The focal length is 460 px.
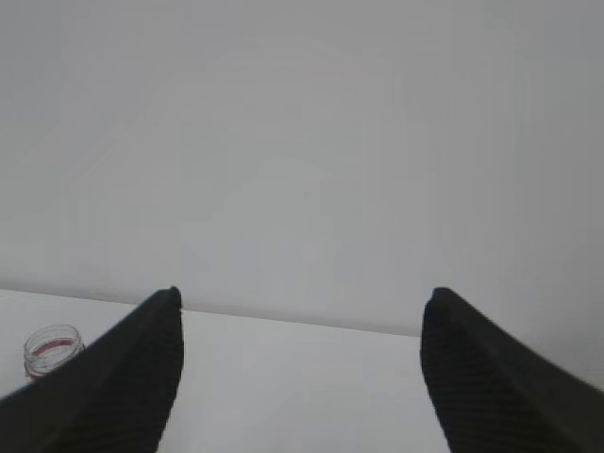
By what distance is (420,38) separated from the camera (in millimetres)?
459

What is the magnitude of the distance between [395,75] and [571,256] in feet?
0.984

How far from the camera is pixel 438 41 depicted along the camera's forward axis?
0.459m

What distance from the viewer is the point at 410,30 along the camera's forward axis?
0.457 meters

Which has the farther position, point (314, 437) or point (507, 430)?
point (314, 437)

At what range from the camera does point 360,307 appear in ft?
2.053

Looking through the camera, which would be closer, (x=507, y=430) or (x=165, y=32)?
(x=507, y=430)

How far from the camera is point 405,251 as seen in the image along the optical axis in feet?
1.899

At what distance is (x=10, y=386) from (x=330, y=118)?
1.489 ft

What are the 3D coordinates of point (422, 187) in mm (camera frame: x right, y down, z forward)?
(137, -25, 535)

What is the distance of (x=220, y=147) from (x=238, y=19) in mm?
144

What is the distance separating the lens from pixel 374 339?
1.958 ft

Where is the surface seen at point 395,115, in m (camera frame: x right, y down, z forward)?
(0.099, -0.101, 0.499)

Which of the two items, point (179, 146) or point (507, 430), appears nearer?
point (507, 430)

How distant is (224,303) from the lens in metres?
0.652

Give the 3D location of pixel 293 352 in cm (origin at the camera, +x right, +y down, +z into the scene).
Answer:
(-1.2, 17.5, 56.7)

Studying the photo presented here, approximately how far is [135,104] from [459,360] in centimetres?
51.2

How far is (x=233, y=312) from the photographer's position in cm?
65.6

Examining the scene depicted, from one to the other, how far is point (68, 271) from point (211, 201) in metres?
0.252

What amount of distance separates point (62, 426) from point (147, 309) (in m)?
0.038

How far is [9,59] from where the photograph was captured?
521 millimetres
